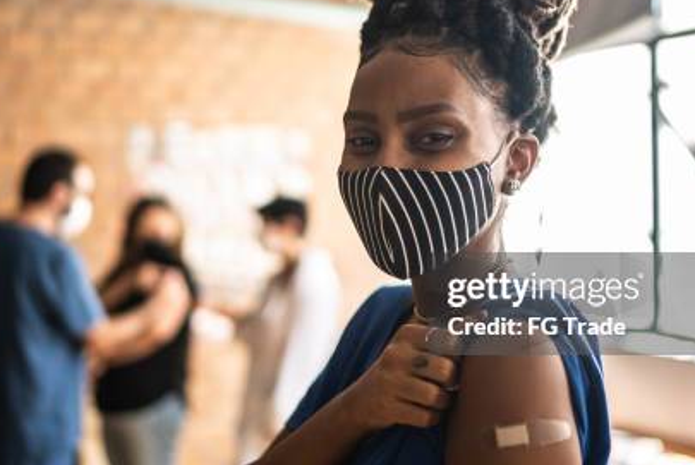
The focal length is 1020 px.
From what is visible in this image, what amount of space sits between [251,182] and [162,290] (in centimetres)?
192

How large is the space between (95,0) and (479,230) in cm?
419

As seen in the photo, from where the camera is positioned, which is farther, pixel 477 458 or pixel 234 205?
pixel 234 205

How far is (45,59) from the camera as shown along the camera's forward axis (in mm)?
4625

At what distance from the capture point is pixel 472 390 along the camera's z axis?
2.61 ft

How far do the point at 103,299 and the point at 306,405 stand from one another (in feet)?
8.53

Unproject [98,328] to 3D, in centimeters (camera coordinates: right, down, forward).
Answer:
(-77, 30, 313)

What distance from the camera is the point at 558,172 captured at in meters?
1.01

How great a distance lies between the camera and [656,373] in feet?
3.69

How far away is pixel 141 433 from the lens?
3.27 metres

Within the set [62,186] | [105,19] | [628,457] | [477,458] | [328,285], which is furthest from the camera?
[105,19]

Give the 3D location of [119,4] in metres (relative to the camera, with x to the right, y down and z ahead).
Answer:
(-1.09, -1.08, 4.77)

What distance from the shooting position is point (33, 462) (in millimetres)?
3090

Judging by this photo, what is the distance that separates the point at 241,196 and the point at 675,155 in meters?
4.18

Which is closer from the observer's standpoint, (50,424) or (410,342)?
(410,342)

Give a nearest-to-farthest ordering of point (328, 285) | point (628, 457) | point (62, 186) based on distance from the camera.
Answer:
point (628, 457) → point (62, 186) → point (328, 285)

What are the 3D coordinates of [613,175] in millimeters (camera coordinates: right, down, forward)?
(279, -60, 1069)

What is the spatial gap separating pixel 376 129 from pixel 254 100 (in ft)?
14.3

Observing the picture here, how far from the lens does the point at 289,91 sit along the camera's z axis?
17.2 ft

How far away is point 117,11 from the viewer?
15.6 ft

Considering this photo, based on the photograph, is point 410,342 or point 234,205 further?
point 234,205

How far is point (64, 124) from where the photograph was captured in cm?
468

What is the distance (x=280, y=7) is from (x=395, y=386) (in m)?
4.25
